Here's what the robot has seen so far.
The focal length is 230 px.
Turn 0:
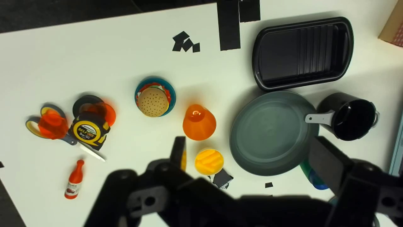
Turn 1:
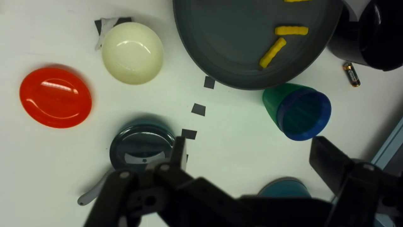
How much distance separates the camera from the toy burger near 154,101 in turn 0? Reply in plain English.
About 515mm from the camera.
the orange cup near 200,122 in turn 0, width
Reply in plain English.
Approximately 80mm.
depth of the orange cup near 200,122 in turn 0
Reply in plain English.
The orange cup near 200,122 in turn 0 sits about 575mm away.
